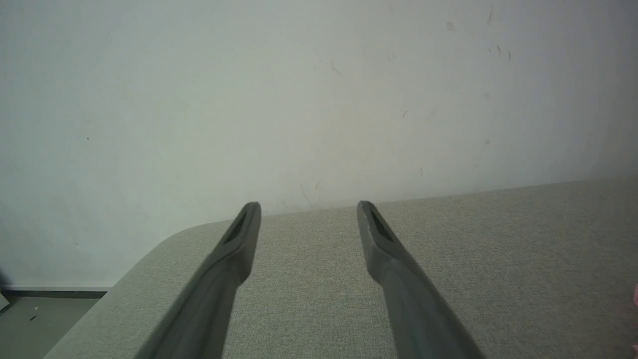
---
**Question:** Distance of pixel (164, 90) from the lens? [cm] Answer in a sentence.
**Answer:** The z-distance from the camera to pixel (164, 90) is 44.4 cm.

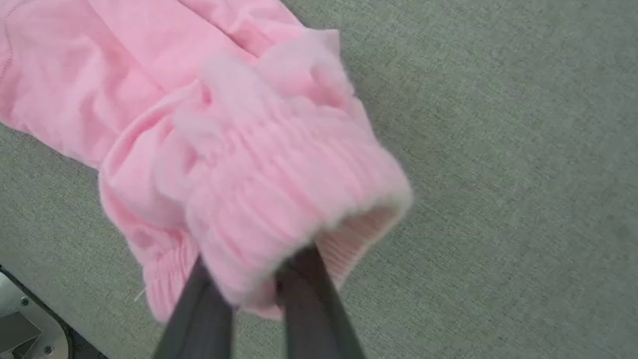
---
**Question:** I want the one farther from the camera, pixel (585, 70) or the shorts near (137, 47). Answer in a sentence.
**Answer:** Ranking pixel (585, 70) and the shorts near (137, 47) by depth, the farther comes out as pixel (585, 70).

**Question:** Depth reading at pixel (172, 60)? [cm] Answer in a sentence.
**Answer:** Looking through the camera, pixel (172, 60) is about 19.7 cm away.

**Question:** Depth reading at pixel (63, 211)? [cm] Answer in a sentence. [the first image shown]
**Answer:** The picture puts pixel (63, 211) at a depth of 61.8 cm.

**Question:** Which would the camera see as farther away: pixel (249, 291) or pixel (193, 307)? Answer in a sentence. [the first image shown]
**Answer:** Of pixel (249, 291) and pixel (193, 307), the camera is farther from pixel (249, 291).

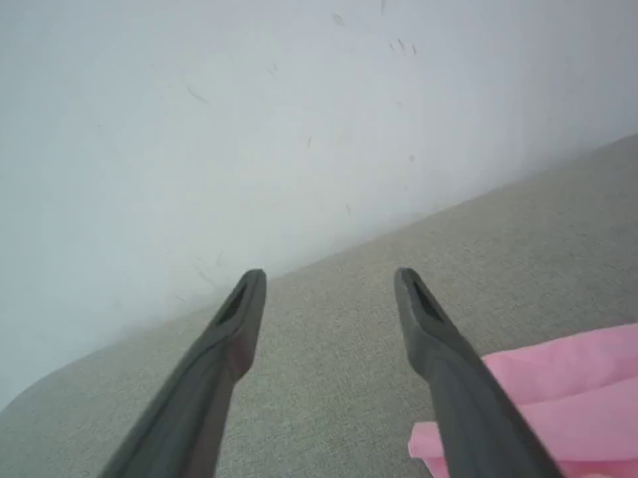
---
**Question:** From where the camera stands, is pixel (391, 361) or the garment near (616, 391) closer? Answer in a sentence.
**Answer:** In this photo, of pixel (391, 361) and the garment near (616, 391), the one closer to the camera is the garment near (616, 391).

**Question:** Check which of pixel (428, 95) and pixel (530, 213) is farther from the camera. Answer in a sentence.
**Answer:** Of pixel (428, 95) and pixel (530, 213), the one sitting further away is pixel (428, 95).

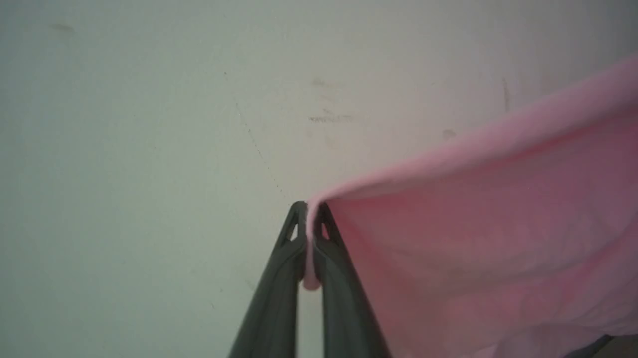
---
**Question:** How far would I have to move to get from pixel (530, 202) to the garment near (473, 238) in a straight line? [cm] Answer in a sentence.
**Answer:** The segment joining pixel (530, 202) and the garment near (473, 238) has a length of 4.4 cm.

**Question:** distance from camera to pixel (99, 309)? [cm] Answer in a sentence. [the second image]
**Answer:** The estimated depth of pixel (99, 309) from the camera is 23.4 cm.

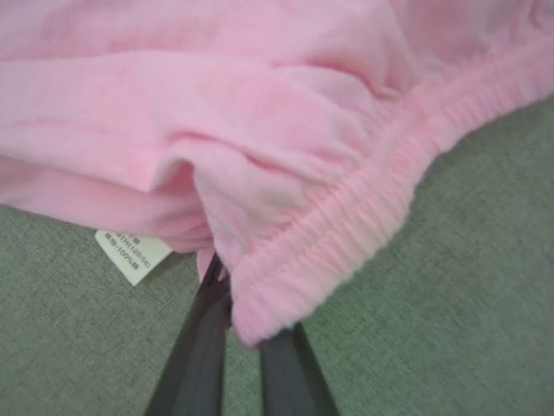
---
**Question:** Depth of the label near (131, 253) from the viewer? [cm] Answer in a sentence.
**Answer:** In this image, the depth of the label near (131, 253) is roughly 10.8 cm.

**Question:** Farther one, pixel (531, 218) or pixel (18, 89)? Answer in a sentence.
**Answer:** Comparing how far pixel (531, 218) and pixel (18, 89) are from the camera, the farther is pixel (531, 218).

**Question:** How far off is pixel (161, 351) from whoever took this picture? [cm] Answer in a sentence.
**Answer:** The picture puts pixel (161, 351) at a depth of 11.7 cm.

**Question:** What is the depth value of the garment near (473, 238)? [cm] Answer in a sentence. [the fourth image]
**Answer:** From where the picture was taken, the garment near (473, 238) is about 14.7 cm away.

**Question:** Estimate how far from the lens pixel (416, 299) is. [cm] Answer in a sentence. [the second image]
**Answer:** The distance between the lens and pixel (416, 299) is 23.1 cm.

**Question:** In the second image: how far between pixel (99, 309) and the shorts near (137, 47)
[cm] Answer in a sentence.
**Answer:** A straight line from pixel (99, 309) to the shorts near (137, 47) would be 16.9 cm long.

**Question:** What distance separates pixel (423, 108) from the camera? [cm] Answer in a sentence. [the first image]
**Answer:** From the look of it, pixel (423, 108) is 41.6 cm from the camera.

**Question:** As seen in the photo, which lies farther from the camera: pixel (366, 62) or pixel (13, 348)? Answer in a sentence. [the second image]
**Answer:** Of pixel (366, 62) and pixel (13, 348), the one with the larger depth is pixel (13, 348).

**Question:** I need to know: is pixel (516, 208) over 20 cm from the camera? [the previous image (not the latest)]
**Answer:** No.

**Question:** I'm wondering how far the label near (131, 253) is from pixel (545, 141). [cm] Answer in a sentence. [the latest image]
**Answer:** distance from pixel (545, 141) to the label near (131, 253) is roughly 18.1 cm

